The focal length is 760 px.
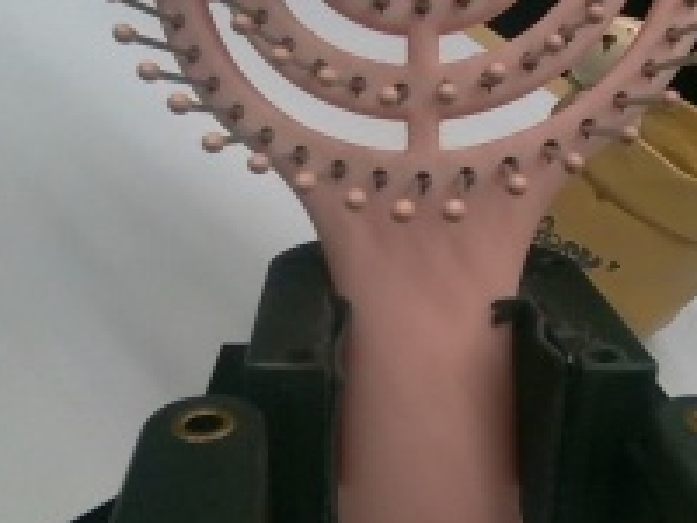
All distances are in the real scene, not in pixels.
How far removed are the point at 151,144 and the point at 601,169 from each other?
0.157m

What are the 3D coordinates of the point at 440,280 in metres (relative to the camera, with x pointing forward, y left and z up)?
(0.089, -0.011, -0.002)

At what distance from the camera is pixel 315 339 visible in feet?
0.261

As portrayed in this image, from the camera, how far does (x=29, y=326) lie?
19.5 cm

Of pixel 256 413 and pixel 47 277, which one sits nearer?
pixel 256 413

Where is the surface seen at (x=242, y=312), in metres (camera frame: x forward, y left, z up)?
(0.227, 0.032, -0.015)

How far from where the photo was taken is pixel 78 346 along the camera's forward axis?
0.196 meters

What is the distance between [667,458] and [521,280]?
1.22 inches

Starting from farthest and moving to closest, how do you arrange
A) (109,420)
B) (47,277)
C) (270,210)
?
(270,210), (47,277), (109,420)

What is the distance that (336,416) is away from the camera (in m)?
0.081

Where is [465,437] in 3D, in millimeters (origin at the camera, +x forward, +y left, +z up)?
(86, -13, -20)

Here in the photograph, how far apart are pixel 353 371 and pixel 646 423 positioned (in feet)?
0.108

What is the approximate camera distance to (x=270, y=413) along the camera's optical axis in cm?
7.5

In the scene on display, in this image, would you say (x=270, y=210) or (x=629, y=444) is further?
(x=270, y=210)

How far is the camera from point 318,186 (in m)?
0.092

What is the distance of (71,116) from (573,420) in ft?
0.791

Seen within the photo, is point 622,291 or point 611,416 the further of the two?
point 622,291

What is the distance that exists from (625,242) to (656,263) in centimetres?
1.2

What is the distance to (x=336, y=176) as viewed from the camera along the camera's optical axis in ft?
0.297

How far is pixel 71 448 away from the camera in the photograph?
0.568ft

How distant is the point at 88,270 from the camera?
217mm

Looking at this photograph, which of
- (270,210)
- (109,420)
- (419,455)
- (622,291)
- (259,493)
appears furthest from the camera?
(270,210)
